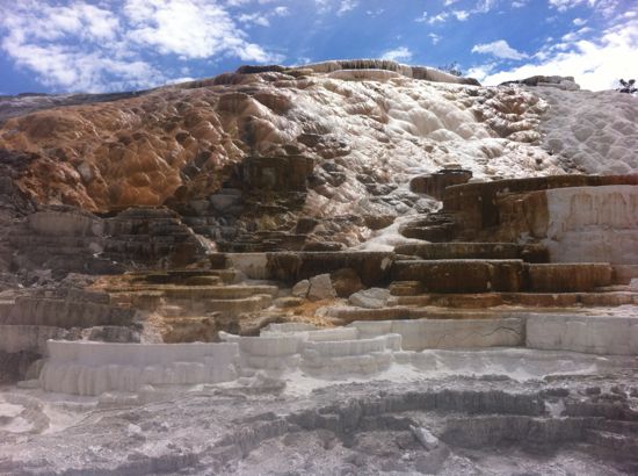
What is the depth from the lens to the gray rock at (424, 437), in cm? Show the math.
Edges: (410, 424), (435, 448)
True span across the line of sight ≈ 34.0 cm
Apparent span = √((435 − 410)² + (448 − 424)²) = 35 px
Focal length ≈ 590 px
Distance from the camera = focal length × true span ÷ apparent span = 590 × 34.0 ÷ 35 = 573.1 cm
